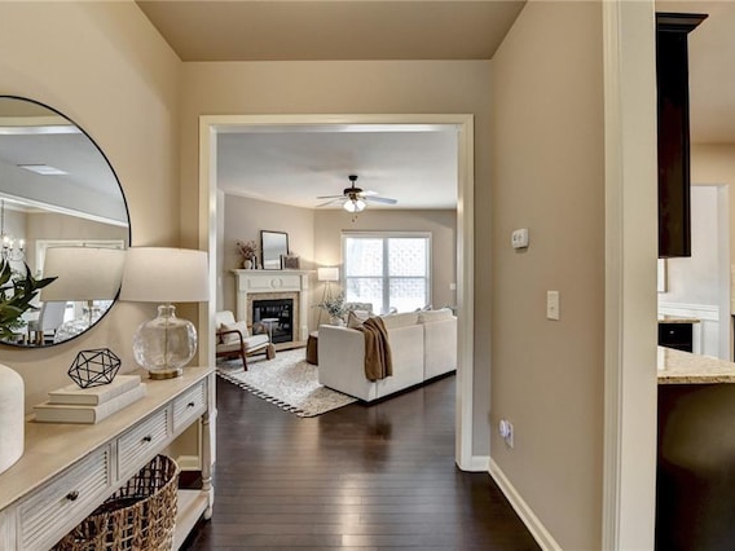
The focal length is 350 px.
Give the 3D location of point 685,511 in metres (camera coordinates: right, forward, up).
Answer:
(1.23, 1.41, -0.92)

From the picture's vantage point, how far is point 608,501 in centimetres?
124

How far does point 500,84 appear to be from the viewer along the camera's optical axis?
7.33ft

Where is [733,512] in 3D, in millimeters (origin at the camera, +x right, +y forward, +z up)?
(1404, 1405, -915)

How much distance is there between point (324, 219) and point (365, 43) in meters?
5.42

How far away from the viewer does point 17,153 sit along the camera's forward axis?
4.03 feet

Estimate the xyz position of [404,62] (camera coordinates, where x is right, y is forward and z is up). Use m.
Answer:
(0.24, 2.34, 1.40)

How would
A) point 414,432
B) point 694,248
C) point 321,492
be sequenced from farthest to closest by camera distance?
point 694,248, point 414,432, point 321,492

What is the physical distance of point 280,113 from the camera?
232cm

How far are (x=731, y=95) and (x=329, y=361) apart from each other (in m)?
4.13

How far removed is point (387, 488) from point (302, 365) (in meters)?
3.15

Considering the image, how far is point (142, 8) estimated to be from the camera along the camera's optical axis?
73.7 inches

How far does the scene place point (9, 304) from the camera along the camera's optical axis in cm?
92

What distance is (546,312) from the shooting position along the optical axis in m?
1.69

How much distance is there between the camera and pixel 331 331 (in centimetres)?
398

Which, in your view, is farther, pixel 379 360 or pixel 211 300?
pixel 379 360

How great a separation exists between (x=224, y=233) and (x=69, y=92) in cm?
468

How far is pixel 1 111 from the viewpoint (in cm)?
115

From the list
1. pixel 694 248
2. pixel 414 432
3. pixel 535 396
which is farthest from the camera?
pixel 694 248

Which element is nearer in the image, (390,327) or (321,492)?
(321,492)

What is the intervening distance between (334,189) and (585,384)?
4.93 metres

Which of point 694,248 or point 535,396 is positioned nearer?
point 535,396

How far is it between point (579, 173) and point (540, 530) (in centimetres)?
165
